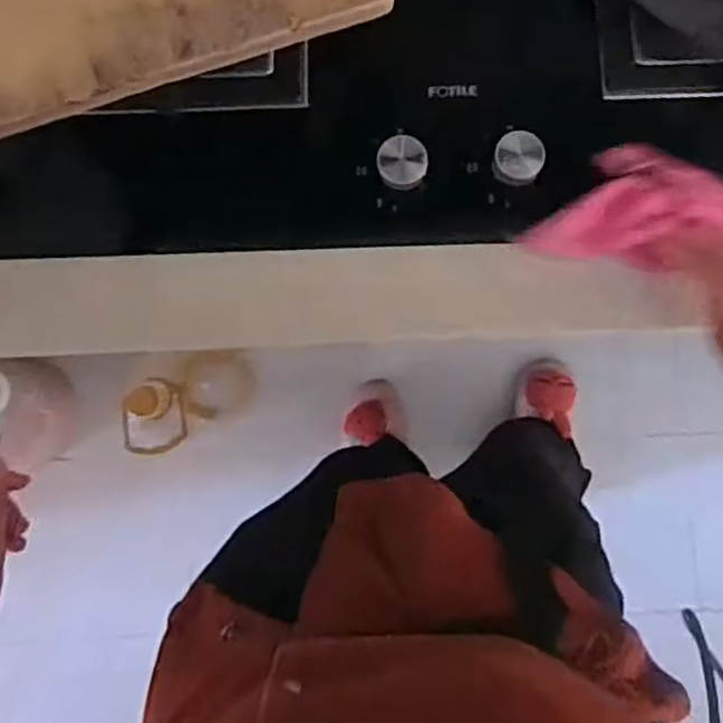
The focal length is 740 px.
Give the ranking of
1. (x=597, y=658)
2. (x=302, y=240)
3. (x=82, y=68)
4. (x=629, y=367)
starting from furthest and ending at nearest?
(x=629, y=367) → (x=302, y=240) → (x=597, y=658) → (x=82, y=68)

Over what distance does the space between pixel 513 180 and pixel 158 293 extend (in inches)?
15.20

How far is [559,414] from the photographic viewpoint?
129.4cm

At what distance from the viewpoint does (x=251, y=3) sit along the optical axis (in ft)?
1.303

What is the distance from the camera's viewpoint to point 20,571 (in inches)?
50.43

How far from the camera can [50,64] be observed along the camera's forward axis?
15.66 inches

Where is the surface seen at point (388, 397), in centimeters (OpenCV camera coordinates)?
(5.4, 4.9, 136.5)

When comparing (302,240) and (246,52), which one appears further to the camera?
(302,240)

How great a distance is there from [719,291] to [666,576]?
3.250 feet

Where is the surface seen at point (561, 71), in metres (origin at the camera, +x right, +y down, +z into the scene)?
(0.164, -0.237, 0.556)

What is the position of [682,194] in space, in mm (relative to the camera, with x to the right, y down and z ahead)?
(244, -127, 527)

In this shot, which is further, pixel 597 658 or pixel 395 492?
pixel 395 492

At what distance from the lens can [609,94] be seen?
0.557 m

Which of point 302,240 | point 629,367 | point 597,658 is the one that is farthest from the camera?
point 629,367

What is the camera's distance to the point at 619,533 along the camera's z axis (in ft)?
4.714

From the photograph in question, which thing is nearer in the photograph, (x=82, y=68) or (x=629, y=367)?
(x=82, y=68)

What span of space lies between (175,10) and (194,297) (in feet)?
1.306

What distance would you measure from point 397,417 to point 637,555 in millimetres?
508

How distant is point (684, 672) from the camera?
4.420 ft

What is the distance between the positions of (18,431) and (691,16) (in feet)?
3.684

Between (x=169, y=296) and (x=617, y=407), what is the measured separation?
97.1 centimetres

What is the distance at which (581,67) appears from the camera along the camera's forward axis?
1.824ft

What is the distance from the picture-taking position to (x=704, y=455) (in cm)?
131.6
